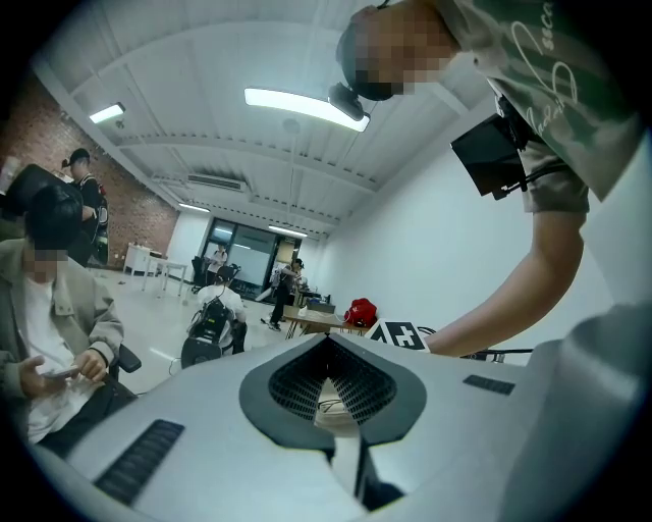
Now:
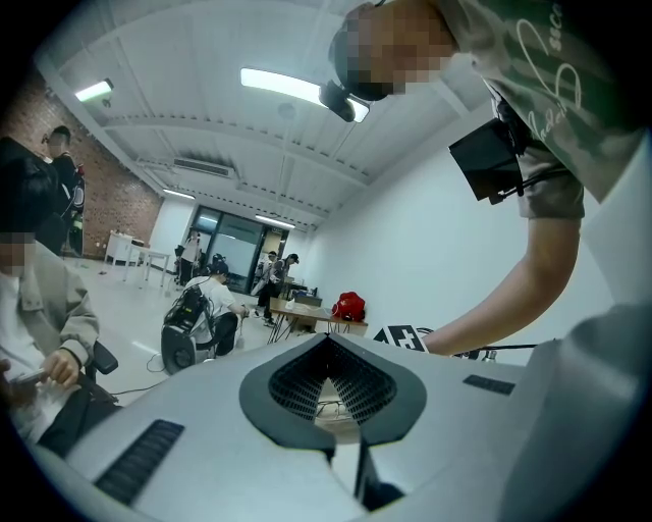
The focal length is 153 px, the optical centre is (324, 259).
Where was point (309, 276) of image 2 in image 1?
[322, 284]
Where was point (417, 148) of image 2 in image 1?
[421, 151]
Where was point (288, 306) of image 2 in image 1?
[301, 313]
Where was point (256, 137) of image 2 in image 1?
[264, 151]
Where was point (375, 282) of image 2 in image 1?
[386, 288]
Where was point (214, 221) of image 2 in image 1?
[229, 233]
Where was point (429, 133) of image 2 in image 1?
[431, 135]
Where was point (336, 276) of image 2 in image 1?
[348, 283]
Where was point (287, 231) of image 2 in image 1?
[300, 240]
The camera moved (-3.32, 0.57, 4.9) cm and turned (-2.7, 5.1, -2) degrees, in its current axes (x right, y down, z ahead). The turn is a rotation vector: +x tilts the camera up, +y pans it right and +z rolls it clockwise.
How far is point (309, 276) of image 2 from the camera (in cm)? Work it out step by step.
Match in image 1: (322, 284)
Lens distortion: small
With the camera's turn undone = (322, 284) rotated by (2.7, -5.1, 2) degrees = (308, 276)
Disparity in x = 308 − 309 = -1 px, too small to triangulate
Estimated depth ≈ 421.6 cm
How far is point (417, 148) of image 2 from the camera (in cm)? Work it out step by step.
Match in image 1: (421, 151)
Lens distortion: too large to triangulate
Estimated depth ≈ 148.0 cm
